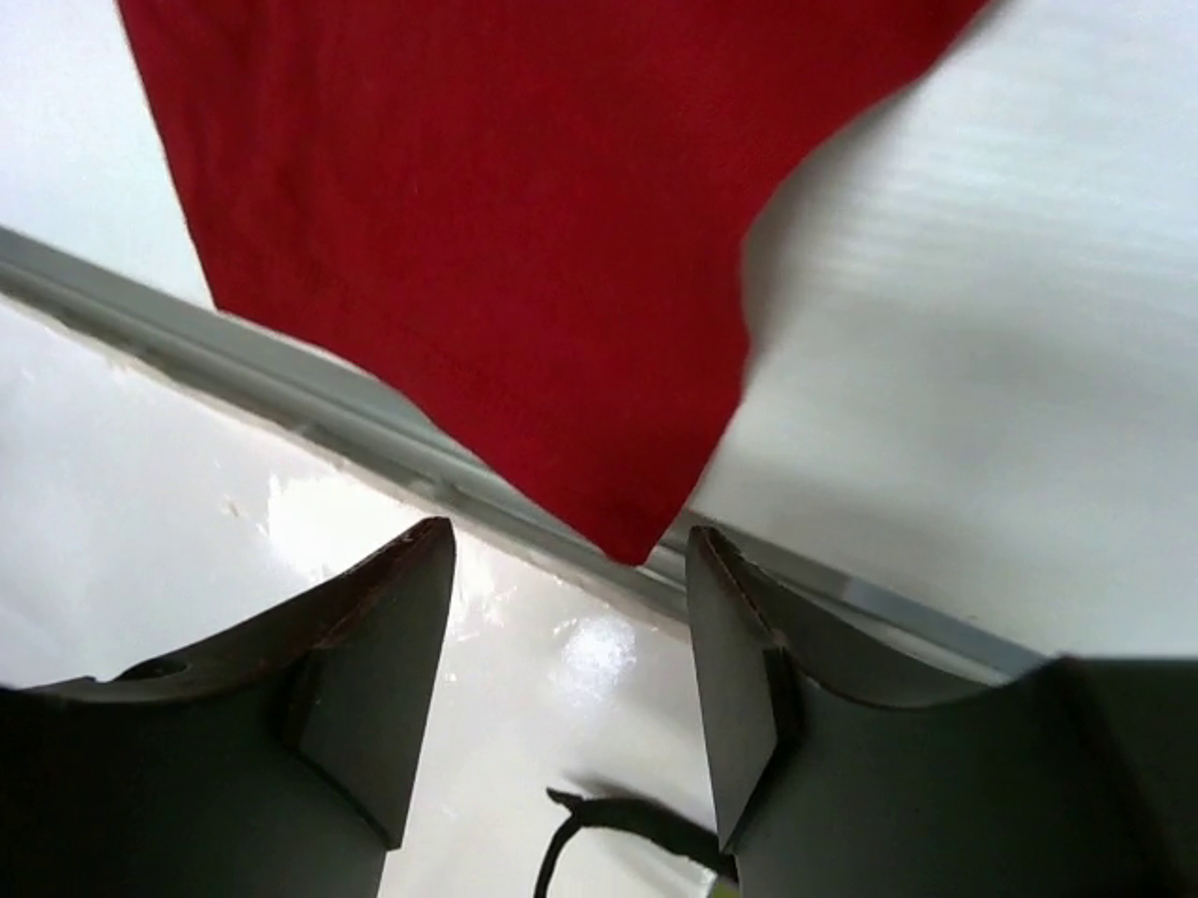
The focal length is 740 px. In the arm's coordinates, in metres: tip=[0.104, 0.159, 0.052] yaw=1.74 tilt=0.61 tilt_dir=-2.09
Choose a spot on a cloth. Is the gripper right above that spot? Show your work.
Cloth: pixel (496, 201)
Spot straight below the gripper: (652, 457)
Offset right in the image: about -0.041 m
Offset up in the image: about 0.057 m
Image right, in the arm's axes = (cos(yaw), sin(yaw)) = (cos(1.74), sin(1.74)) = (-0.168, 0.986)
Image up, in the arm's axes = (-sin(yaw), cos(yaw)) = (-0.986, -0.168)
Move = offset right * image right + offset up * image up = -0.041 * (-0.168, 0.986) + 0.057 * (-0.986, -0.168) = (-0.049, -0.050) m
New position = tip + move = (0.104, 0.159) + (-0.049, -0.050) = (0.055, 0.109) m
Length of the move = sqrt((-0.049)^2 + (-0.050)^2) = 0.070 m
Lined up (within 0.02 m)? 0.070 >= 0.02, so no
